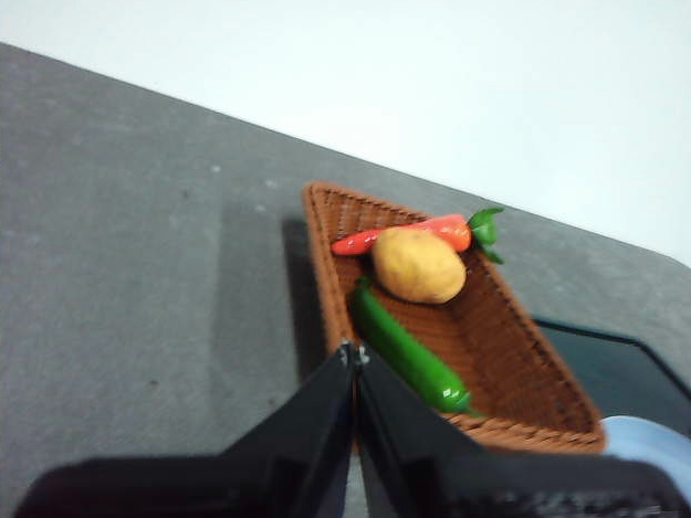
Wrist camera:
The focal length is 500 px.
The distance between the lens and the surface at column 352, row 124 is 77.9 cm.
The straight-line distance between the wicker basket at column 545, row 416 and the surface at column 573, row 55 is 63.4 cm.
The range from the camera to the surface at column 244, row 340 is 35.6 cm.
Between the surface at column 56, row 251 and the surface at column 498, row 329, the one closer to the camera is the surface at column 56, row 251.
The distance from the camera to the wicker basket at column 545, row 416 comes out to 37.0 cm.
